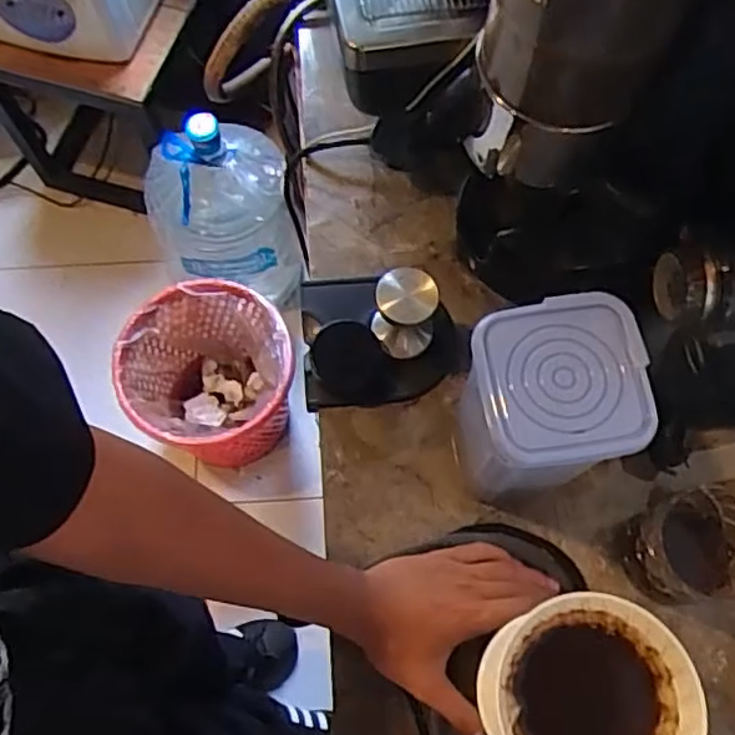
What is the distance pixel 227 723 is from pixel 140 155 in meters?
1.309

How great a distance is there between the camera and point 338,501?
24.00 inches

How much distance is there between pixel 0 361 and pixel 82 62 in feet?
3.805

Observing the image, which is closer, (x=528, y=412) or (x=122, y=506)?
(x=122, y=506)

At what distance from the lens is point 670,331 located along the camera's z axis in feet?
2.094

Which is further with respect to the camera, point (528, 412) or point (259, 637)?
point (259, 637)

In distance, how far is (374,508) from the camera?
1.993 ft

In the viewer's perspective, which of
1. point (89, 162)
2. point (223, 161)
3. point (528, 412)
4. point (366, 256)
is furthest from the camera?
point (89, 162)

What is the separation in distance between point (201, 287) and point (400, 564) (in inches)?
34.80

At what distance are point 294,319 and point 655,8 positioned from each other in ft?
4.200

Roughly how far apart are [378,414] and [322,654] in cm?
95.0

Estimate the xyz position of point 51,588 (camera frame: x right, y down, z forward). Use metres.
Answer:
(-0.248, 0.173, 0.557)

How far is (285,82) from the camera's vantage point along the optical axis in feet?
2.805

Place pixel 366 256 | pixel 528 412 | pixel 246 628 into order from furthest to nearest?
pixel 246 628, pixel 366 256, pixel 528 412

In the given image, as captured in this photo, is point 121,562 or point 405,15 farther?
point 405,15

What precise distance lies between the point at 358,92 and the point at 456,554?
39.7 cm

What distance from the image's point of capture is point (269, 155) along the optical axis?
138.6 centimetres

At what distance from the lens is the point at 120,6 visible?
1243 mm

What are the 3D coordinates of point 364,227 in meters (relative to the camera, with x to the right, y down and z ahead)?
(-0.003, -0.139, 0.707)

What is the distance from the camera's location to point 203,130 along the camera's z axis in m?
1.217

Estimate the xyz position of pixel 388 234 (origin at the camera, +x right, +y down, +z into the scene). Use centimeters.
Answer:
(2.0, -13.1, 70.1)

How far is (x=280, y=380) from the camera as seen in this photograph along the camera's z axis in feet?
4.168

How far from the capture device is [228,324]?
137.7 centimetres
